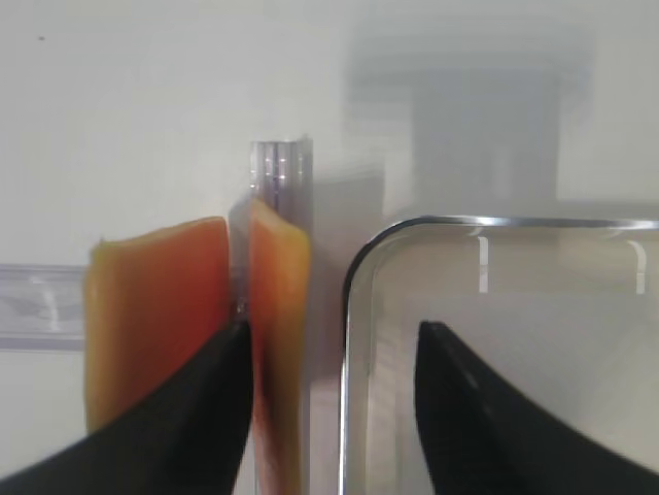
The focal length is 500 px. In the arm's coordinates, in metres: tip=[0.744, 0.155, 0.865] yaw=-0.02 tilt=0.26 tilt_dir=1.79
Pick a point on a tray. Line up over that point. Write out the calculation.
Tray: at (355, 271)
Spot straight below the gripper: (343, 275)
Gap right in the image ≈ 0.005 m
Gap up in the image ≈ 0.002 m
Image right, in the arm's axes = (cos(yaw), sin(yaw)) = (cos(-0.02), sin(-0.02)) = (1.000, -0.020)
Image up, in the arm's axes = (-sin(yaw), cos(yaw)) = (0.020, 1.000)
Move = gap right × image right + gap up × image up = 0.005 × (1.000, -0.020) + 0.002 × (0.020, 1.000) = (0.005, 0.002) m
Goal = tip + move = (0.744, 0.155) + (0.005, 0.002) = (0.749, 0.157) m
Distance to move = √(0.005² + 0.002²) = 0.005 m
Lined up already (within 0.02 m)? 0.005 < 0.02, so yes
